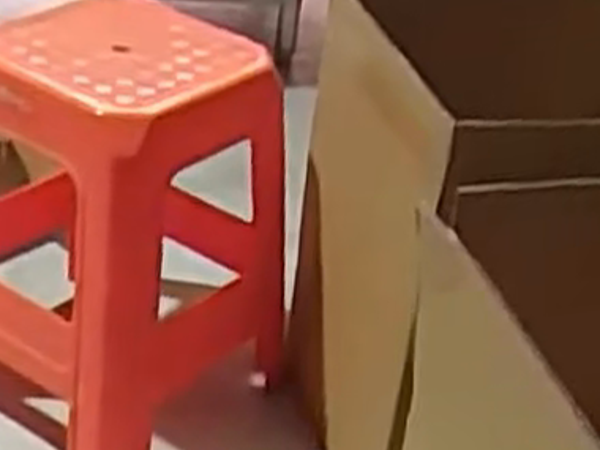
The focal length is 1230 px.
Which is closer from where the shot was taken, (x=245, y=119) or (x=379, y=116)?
(x=245, y=119)

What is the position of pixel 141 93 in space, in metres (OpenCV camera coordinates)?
(-0.172, -0.142, 1.333)

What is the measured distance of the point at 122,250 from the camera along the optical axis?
1380 mm

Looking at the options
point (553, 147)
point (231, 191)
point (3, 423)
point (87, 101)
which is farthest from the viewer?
point (231, 191)

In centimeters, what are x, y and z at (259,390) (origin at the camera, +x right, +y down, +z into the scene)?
(-5.3, 21.7, 160.7)

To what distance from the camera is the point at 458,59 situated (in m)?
1.645

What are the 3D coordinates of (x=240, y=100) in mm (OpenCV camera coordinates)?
(-65, -136, 1345)

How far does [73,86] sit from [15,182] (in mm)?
398

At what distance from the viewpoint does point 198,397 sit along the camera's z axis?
61.84 inches

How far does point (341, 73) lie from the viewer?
152.6 cm

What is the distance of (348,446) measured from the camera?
5.008ft

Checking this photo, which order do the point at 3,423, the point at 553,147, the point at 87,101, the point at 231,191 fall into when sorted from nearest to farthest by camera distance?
the point at 553,147 < the point at 87,101 < the point at 3,423 < the point at 231,191

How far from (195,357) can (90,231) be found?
259 millimetres

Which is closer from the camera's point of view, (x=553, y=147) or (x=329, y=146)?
(x=553, y=147)

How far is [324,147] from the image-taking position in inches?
61.69

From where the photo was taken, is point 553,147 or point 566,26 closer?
point 553,147

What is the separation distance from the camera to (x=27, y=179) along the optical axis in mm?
1660

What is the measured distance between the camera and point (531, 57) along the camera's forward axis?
1.653 m

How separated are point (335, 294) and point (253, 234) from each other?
13.0cm

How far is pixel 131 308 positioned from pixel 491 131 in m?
0.515

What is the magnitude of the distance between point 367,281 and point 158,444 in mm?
332

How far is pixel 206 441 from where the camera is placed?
1.552 metres

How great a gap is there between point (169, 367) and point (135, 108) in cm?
39.1
